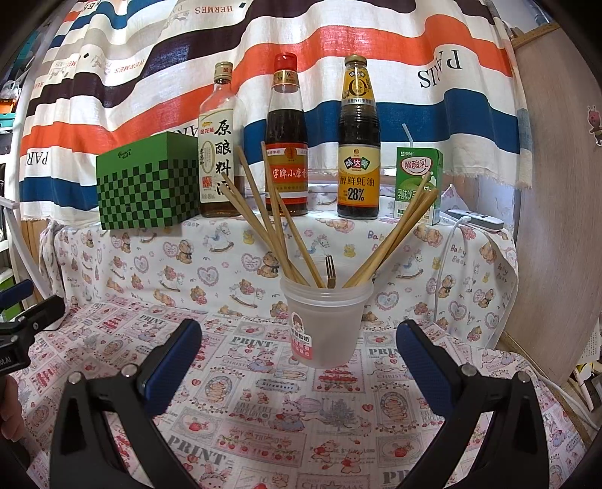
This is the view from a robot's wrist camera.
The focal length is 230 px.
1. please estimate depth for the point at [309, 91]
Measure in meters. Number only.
0.293
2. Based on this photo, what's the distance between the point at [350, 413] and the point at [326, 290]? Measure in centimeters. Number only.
12.0
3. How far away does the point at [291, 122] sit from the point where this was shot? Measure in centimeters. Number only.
28.1
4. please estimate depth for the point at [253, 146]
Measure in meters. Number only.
0.320
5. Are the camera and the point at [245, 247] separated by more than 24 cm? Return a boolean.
true
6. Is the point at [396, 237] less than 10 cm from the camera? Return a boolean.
false
